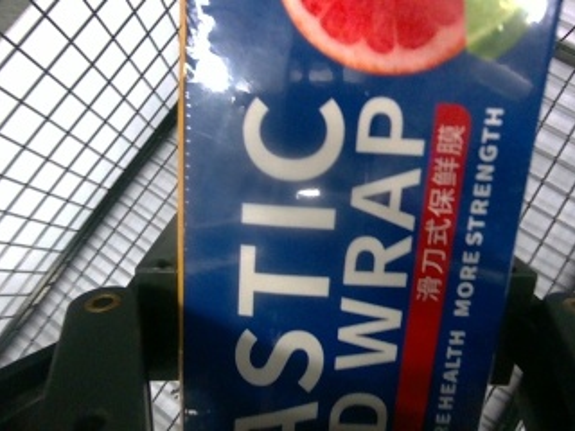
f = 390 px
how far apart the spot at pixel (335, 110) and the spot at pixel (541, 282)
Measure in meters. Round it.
0.17m
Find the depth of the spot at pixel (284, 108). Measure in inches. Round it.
2in
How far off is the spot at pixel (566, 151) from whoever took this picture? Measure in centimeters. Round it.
18cm
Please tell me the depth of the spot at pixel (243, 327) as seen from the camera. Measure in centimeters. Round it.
6cm
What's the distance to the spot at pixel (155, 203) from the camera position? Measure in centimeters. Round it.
19cm
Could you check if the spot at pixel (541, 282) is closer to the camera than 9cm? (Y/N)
N
